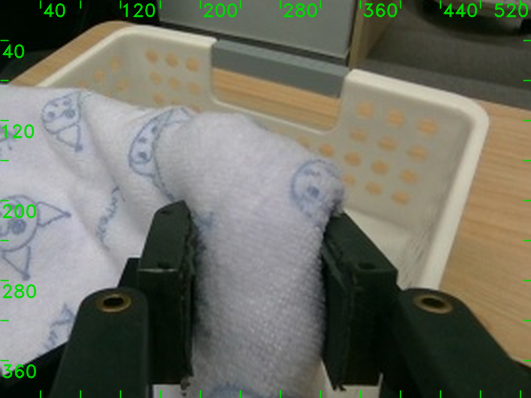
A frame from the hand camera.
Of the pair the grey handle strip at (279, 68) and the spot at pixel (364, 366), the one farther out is the grey handle strip at (279, 68).
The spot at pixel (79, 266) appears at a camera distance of 133 millimetres.
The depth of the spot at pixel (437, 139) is 207 millimetres.
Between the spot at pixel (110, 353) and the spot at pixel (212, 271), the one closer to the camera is the spot at pixel (110, 353).
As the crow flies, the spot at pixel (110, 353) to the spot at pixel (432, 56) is 1598 millimetres.
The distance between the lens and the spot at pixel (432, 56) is 1469 millimetres.
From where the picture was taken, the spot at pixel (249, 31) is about 1381 millimetres away.
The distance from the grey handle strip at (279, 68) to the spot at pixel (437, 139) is 85 millimetres.
